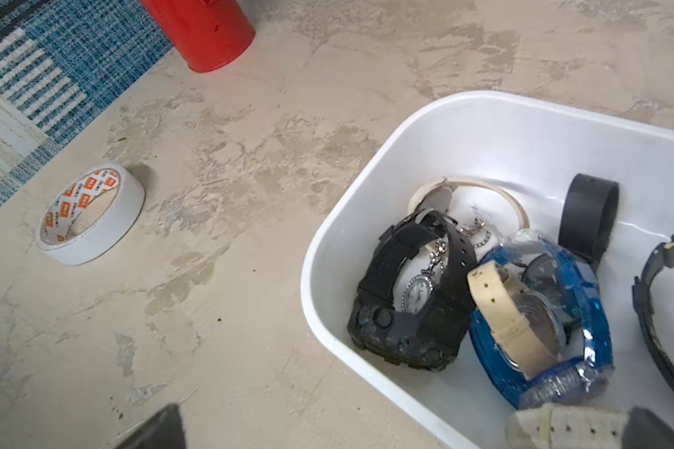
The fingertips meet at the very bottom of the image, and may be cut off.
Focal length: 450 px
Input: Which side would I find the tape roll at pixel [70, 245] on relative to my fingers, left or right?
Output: left
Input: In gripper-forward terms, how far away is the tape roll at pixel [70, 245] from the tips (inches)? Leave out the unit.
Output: 10.0
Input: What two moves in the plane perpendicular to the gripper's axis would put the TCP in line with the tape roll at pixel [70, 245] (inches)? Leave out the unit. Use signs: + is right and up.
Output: (-11.3, -4.8)
